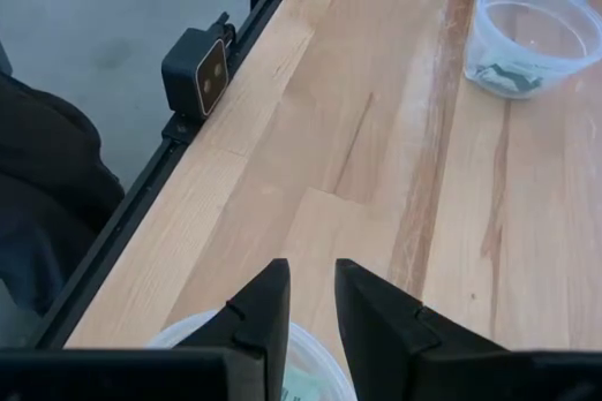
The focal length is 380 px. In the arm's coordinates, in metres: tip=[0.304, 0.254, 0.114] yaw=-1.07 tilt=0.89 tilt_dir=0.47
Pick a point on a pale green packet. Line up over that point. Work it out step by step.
Pale green packet: pixel (301, 385)
Where the gripper would land: (283, 349)
Gap right in the picture ~ 0.008 m
Gap up in the picture ~ -0.020 m
Picture right, in the arm's axes = (cos(yaw), sin(yaw)) = (cos(-1.07), sin(-1.07)) = (0.480, -0.877)
Picture up, in the arm's axes = (-sin(yaw), cos(yaw)) = (0.877, 0.480)
Move = gap right * picture right + gap up * picture up = 0.008 * (0.480, -0.877) + (-0.020) * (0.877, 0.480) = (-0.014, -0.017) m
New position = tip + move = (0.304, 0.254) + (-0.014, -0.017) = (0.290, 0.237) m
Length of the move = sqrt((-0.014)**2 + (-0.017)**2) = 0.022 m
Already lined up (within 0.02 m)? 0.022 >= 0.02, so no
